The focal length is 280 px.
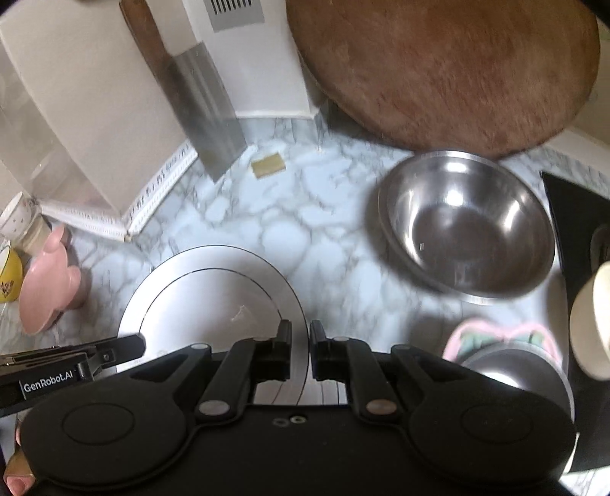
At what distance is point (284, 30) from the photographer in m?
0.256

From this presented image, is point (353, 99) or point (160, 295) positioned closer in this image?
point (160, 295)

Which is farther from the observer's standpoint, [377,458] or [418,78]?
[418,78]

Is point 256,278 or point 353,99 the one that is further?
point 353,99

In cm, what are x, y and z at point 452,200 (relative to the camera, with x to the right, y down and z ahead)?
(17.8, -6.8, 28.9)

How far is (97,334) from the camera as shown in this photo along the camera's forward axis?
287mm

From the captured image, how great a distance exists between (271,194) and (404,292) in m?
0.204

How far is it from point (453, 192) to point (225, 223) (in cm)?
27.5

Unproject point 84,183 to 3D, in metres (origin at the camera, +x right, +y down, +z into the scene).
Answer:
(-0.235, -0.084, 0.239)

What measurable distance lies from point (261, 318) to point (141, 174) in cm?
24.8

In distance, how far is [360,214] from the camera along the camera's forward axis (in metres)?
0.310

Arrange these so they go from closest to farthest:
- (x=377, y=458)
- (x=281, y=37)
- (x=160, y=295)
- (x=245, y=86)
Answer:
(x=377, y=458) → (x=160, y=295) → (x=281, y=37) → (x=245, y=86)

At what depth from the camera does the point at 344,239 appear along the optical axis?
296mm

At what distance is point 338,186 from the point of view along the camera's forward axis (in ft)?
1.118

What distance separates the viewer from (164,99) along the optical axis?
284 millimetres

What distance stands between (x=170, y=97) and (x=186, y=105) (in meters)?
0.026

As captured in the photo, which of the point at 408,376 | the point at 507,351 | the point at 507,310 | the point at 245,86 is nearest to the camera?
the point at 408,376

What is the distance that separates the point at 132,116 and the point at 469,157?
381 mm

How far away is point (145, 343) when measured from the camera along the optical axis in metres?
0.176

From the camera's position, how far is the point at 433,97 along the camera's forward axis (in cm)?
26.6

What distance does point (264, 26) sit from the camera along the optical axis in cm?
25.7

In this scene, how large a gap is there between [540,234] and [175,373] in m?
0.303

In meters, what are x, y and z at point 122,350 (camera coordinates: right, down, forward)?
(-0.120, 0.062, 0.161)
